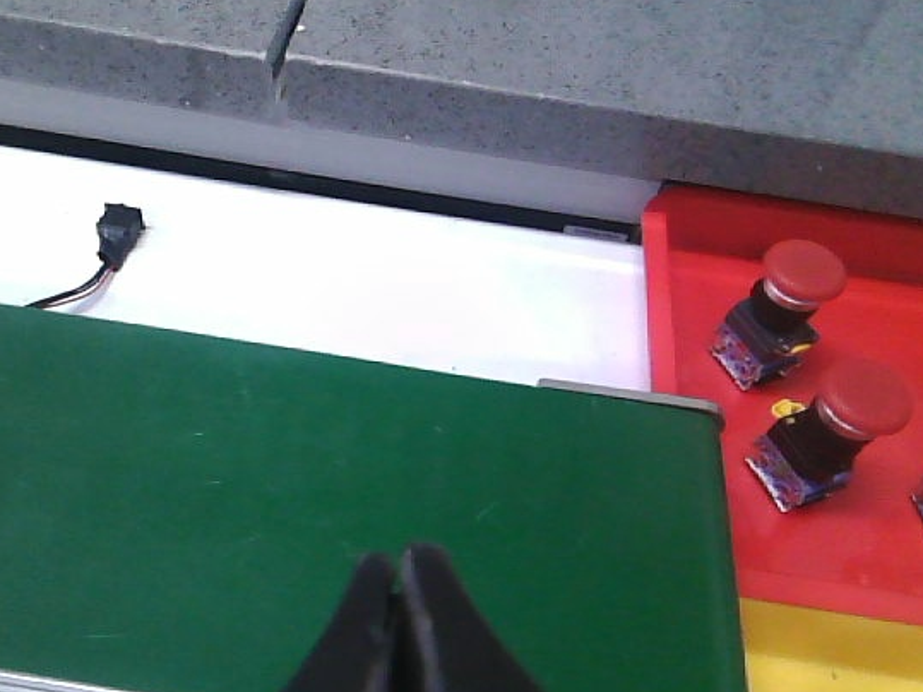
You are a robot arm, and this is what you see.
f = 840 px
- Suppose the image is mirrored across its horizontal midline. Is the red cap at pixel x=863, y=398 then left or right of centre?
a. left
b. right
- b. right
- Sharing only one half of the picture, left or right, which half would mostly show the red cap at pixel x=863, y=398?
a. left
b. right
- b. right
